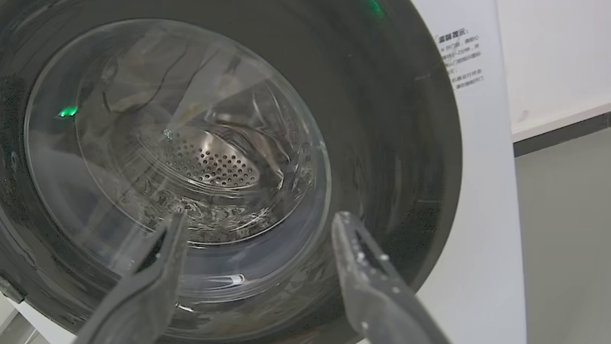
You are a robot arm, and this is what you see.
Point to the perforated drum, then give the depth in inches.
(x=219, y=163), 16.0 in

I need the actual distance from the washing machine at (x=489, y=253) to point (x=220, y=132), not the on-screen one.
About 11.9 in.

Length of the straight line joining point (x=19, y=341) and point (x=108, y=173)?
About 44.8 in.

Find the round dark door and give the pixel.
(x=399, y=124)

